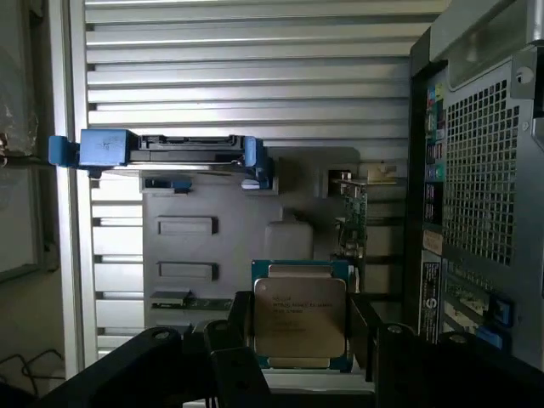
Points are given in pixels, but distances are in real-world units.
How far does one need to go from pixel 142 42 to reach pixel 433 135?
29.6 centimetres

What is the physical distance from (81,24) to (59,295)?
1.180m

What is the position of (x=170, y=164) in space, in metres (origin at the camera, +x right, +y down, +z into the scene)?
(-0.056, -0.024, 0.187)

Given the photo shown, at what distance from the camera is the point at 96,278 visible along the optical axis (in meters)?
0.355

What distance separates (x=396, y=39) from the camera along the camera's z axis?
0.322m

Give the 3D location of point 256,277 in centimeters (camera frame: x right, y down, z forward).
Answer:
(-0.7, 3.2, 15.6)

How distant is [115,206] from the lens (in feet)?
1.148

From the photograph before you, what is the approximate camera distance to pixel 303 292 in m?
0.144

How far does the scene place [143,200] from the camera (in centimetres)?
34.1

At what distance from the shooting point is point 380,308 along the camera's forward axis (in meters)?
0.333

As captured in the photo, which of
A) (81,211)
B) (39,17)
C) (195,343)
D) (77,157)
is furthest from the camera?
(39,17)

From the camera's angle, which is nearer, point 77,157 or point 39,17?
point 77,157

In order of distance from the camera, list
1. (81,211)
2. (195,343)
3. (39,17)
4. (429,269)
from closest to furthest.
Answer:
(195,343) < (429,269) < (81,211) < (39,17)

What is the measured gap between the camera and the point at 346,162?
328 mm

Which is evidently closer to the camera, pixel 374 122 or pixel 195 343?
pixel 195 343

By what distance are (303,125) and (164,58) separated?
0.515 feet

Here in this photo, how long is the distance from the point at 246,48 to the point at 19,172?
1097mm

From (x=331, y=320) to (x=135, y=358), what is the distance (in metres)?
0.084

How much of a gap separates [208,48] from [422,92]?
211 mm

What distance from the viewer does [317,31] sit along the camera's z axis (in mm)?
326

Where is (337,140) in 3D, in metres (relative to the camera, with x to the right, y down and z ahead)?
(0.065, -0.067, 0.333)

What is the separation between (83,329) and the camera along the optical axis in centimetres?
36.0

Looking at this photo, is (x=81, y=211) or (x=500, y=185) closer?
(x=500, y=185)
